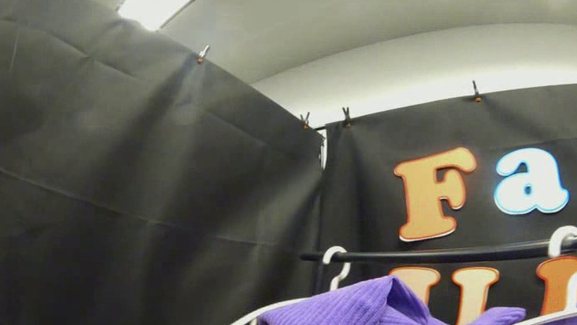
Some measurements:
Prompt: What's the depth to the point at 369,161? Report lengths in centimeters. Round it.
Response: About 97 cm.

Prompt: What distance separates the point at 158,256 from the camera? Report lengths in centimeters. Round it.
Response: The point at 158,256 sits about 55 cm away.

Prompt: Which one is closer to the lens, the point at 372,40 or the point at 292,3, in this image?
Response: The point at 292,3 is nearer.

